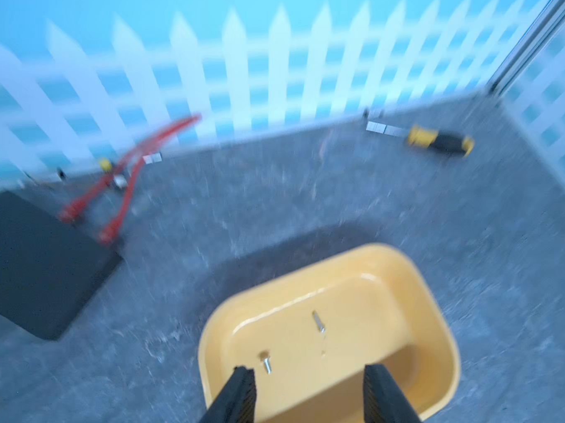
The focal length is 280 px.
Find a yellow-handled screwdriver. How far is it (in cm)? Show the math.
Position in the image: (449, 143)
Edges: (367, 125), (473, 147)
Size in pixels = √((473 − 367)² + (147 − 125)²) = 108 px
True size ≈ 18.2 cm
Distance = focal length × true size ÷ size in pixels = 280 × 18.2 ÷ 108 = 47.2 cm
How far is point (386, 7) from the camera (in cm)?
39.6
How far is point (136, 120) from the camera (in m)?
0.393
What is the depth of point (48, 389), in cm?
28.0
